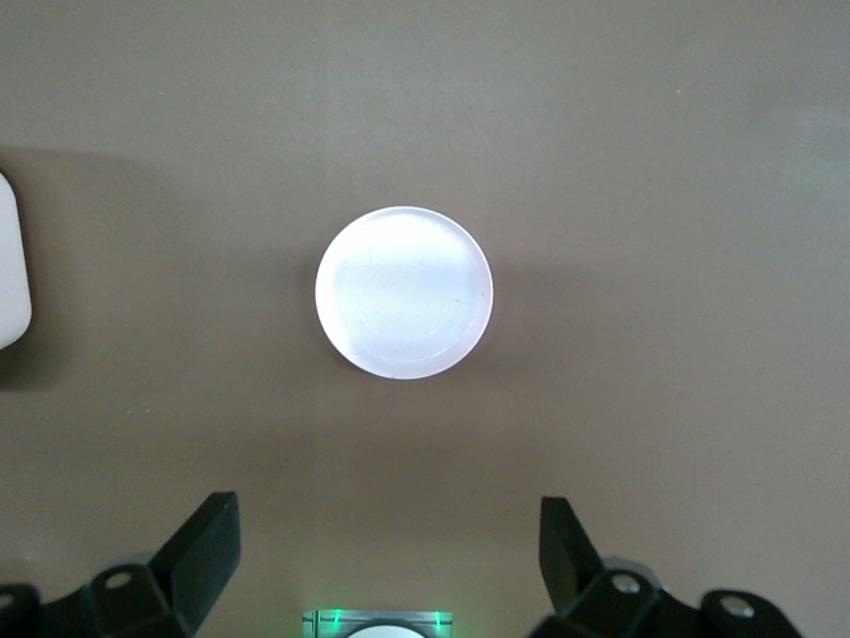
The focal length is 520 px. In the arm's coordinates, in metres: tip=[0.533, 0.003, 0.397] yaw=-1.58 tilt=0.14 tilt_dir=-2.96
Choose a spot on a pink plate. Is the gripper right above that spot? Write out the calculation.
Pink plate: at (404, 293)
Going straight down, the gripper lands at: (404, 285)
Offset right in the image ≈ 0.000 m
Offset up in the image ≈ -0.008 m
Image right, in the arm's axes = (cos(yaw), sin(yaw)) = (cos(-1.58), sin(-1.58)) = (-0.009, -1.000)
Image up, in the arm's axes = (-sin(yaw), cos(yaw)) = (1.000, -0.009)
Move = offset right · image right + offset up · image up = 0.000 · (-0.009, -1.000) + (-0.008) · (1.000, -0.009) = (-0.008, 0.000) m
Target = tip + move = (0.533, 0.003) + (-0.008, 0.000) = (0.525, 0.003) m
Distance to move = √((-0.008)² + 0.000²) = 0.008 m
Lined up (within 0.02 m)? 0.008 < 0.02, so yes
